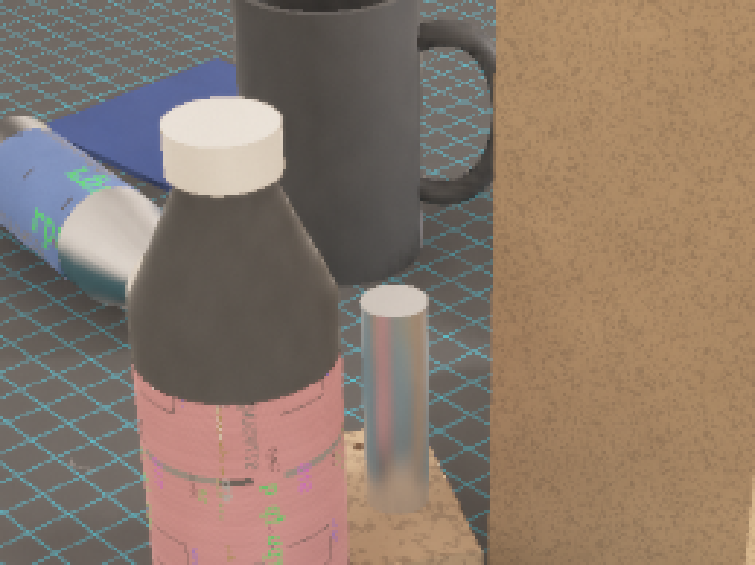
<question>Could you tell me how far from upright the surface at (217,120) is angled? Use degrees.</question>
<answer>Approximately 90 deg.</answer>
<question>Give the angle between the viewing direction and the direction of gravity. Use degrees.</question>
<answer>Approximately 61 deg.</answer>
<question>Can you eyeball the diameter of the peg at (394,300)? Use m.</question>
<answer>Approximately 0.020 metres.</answer>
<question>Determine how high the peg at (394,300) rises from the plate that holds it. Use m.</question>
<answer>Approximately 0.070 metres.</answer>
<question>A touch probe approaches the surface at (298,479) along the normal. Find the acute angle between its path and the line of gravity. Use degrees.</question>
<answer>Approximately 90 deg.</answer>
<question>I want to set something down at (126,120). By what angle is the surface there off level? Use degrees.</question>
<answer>Approximately 0 deg.</answer>
